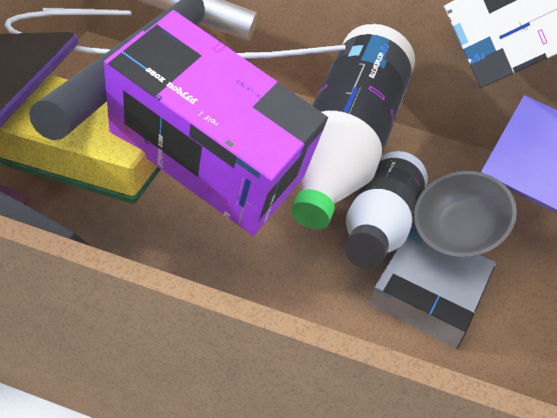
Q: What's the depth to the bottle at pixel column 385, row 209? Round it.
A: approximately 0.48 m
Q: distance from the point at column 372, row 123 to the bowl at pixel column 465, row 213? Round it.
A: approximately 0.10 m
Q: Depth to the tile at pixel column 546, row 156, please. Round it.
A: approximately 0.50 m
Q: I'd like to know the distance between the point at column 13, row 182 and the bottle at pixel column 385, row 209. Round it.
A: approximately 0.32 m
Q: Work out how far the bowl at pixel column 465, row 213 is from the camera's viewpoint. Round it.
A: approximately 0.52 m
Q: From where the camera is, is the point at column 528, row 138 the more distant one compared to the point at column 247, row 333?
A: yes
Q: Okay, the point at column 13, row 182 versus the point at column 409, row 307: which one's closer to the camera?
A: the point at column 409, row 307
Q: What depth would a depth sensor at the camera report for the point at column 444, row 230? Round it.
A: approximately 0.51 m
